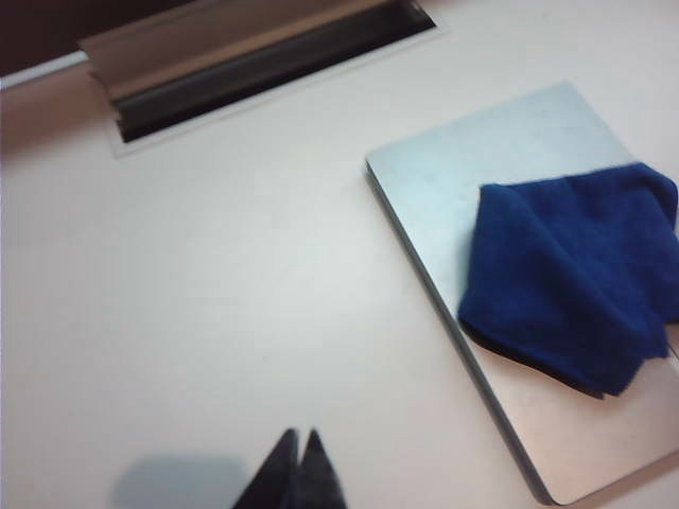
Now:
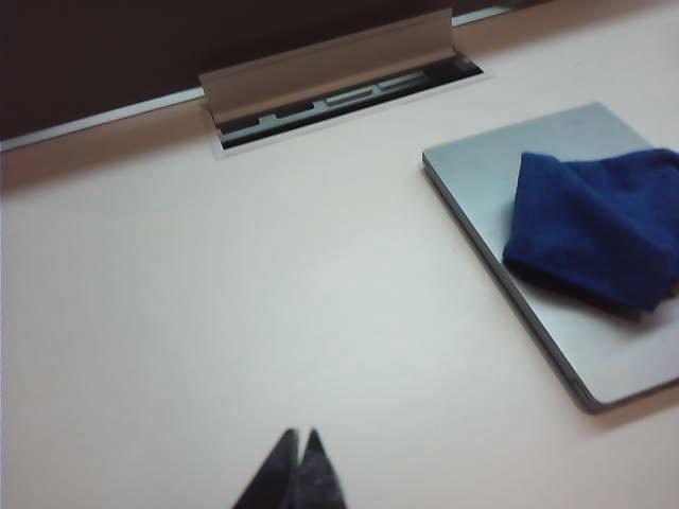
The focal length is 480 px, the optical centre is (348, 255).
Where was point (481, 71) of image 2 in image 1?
[432, 25]
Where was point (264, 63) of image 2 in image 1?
[163, 20]
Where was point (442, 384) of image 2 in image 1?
[390, 475]
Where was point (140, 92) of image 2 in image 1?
[7, 65]
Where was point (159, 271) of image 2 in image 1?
[54, 331]
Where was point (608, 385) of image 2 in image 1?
[567, 485]
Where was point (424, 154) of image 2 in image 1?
[367, 159]
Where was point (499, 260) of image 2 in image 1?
[453, 316]
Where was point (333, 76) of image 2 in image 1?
[255, 30]
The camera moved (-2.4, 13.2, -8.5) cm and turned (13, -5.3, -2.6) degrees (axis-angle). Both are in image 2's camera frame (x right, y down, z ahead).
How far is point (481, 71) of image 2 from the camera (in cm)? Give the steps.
In image 1: (432, 25)
Lens distortion: small
With the camera's turn undone = (432, 25) rotated by (-13, 5.3, 2.6) degrees = (478, 149)
Parallax in y = 149 − 71 = 78 px
Pixels from centre = 149 − 255 = -106 px
Depth = (focal length × move down − pixels from centre × move ahead) / parallax = (480 × 13.2 − (-106) × (-8.5)) / 78 = (6336 − 901) / 78 = 5435 / 78 = 69.7 cm
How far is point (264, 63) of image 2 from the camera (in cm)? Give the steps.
In image 1: (163, 20)
Lens distortion: small
With the camera's turn undone = (163, 20) rotated by (-13, 5.3, 2.6) degrees = (232, 142)
Parallax in y = 142 − 63 = 79 px
Pixels from centre = 142 − 255 = -113 px
Depth = (focal length × move down − pixels from centre × move ahead) / parallax = (480 × 13.2 − (-113) × (-8.5)) / 79 = (6336 − 960.5) / 79 = 5375.5 / 79 = 68.0 cm
